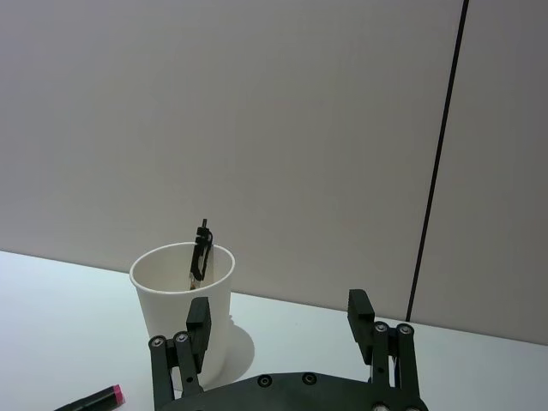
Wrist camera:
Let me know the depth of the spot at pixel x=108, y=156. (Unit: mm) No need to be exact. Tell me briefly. Looks like 431 mm.
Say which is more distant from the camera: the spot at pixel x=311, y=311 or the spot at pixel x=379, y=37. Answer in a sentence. That's the spot at pixel x=311, y=311.
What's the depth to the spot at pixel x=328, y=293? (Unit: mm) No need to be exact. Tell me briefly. About 414 mm from the camera.
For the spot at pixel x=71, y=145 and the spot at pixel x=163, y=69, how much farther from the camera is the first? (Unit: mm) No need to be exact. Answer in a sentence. My estimate is 68 mm.
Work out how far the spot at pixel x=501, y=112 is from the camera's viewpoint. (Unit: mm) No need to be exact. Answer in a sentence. It's 300 mm away.
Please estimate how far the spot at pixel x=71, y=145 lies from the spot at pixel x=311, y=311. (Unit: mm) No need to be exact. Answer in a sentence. It's about 378 mm.
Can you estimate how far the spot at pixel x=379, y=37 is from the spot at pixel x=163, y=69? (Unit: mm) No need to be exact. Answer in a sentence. It's about 229 mm.
